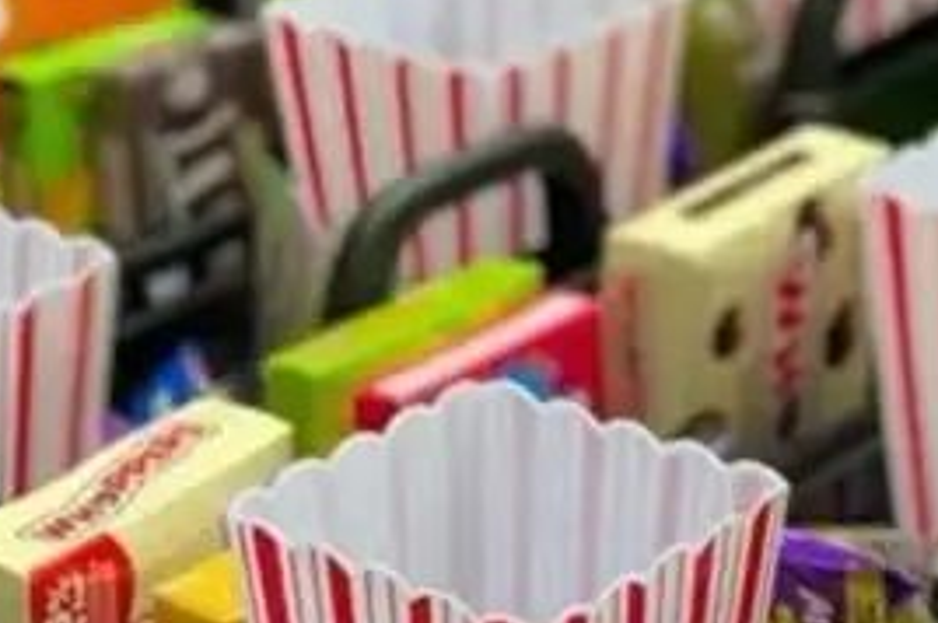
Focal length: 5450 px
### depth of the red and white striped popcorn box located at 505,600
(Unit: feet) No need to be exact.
4

